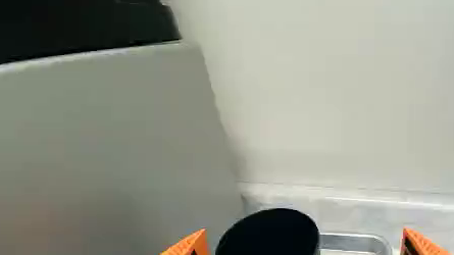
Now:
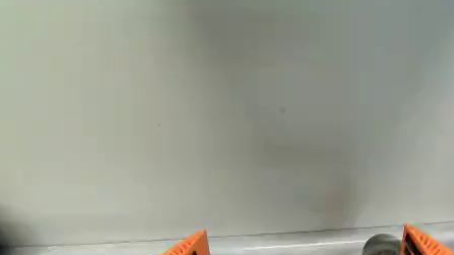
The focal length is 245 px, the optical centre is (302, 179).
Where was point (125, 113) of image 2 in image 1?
[395, 40]
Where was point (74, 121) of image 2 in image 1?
[345, 50]
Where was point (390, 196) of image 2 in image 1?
out of view
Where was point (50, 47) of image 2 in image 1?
out of view
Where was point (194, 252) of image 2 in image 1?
on the gripper
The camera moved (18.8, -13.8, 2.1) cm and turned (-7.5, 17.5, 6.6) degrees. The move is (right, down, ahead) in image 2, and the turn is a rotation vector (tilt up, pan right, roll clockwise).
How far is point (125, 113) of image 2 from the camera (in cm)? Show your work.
Same point in image 1: (395, 40)
Lens distortion: small
Corrected for the turn = (395, 40) rotated by (7.5, -17.5, -6.6) degrees = (302, -2)
Parallax in x = 302 - 125 = 177 px
Pixels from centre = 302 - 302 = 0 px
Depth = (focal length * move right - pixels from centre * move ahead) / parallax = (245 * 18.8 - 0 * 2.1) / 177 = (4606 - 0) / 177 = 4606 / 177 = 26.0 cm
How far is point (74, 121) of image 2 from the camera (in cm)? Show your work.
Same point in image 1: (345, 50)
Lens distortion: small
Corrected for the turn = (345, 50) rotated by (7.5, -17.5, -6.6) degrees = (252, 5)
Parallax in x = 252 - 74 = 178 px
Pixels from centre = 252 - 302 = -50 px
Depth = (focal length * move right - pixels from centre * move ahead) / parallax = (245 * 18.8 - (-50) * 2.1) / 178 = (4606 - (-105)) / 178 = 4711 / 178 = 26.5 cm
